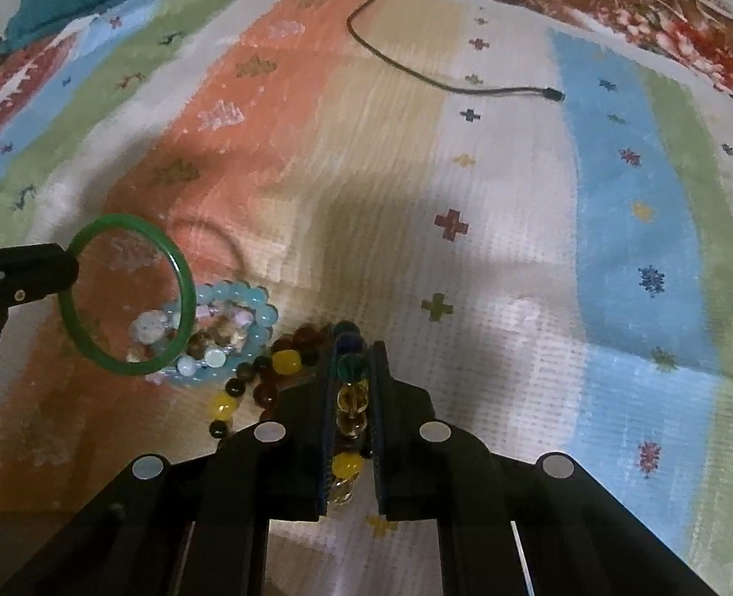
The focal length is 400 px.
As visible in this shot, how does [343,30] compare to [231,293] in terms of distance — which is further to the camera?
[343,30]

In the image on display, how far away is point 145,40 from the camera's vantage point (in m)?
0.332

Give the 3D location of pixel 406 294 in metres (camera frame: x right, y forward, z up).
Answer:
(0.021, 0.208, 0.002)

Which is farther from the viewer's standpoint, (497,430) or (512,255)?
(512,255)

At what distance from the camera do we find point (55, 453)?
0.514 ft

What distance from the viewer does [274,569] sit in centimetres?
15.2

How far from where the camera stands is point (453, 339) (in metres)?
0.197

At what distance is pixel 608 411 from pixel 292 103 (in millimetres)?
298

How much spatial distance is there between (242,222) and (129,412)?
0.427ft

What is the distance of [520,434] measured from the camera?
176mm

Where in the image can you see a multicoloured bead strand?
[351,402]

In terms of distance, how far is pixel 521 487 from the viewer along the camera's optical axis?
0.070m

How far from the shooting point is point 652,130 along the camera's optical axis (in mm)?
280

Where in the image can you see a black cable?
[488, 89]

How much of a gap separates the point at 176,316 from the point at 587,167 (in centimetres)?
29.5

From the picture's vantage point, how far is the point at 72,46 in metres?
0.338

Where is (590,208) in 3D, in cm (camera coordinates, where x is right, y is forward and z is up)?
(15.5, 23.4, 5.8)

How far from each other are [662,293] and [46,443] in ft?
1.262
